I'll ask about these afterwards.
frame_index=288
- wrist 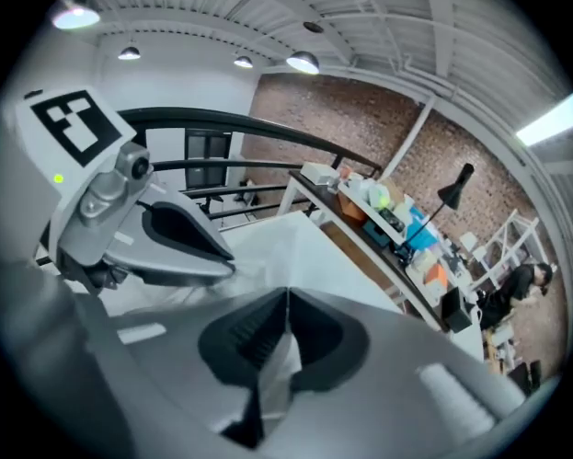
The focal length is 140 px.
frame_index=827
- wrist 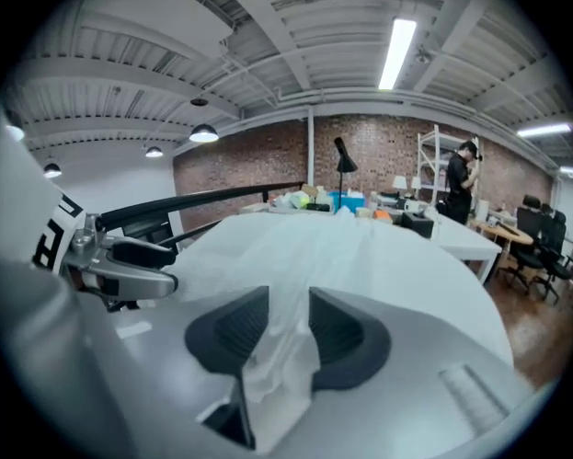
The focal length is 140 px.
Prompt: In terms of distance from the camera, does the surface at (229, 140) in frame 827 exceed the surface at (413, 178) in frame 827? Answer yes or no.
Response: Yes

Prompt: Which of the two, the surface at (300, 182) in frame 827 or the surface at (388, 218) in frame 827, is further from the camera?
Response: surface at (300, 182) in frame 827

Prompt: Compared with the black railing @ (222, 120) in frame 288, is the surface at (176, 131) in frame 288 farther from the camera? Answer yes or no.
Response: Yes

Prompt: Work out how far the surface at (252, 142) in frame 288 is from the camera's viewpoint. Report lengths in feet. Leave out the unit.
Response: 15.4

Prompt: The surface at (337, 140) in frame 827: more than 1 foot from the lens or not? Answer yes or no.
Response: Yes

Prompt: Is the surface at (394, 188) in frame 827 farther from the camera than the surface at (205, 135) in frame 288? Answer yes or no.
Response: No

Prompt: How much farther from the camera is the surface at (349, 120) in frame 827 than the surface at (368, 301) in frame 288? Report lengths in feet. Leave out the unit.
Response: 5.8

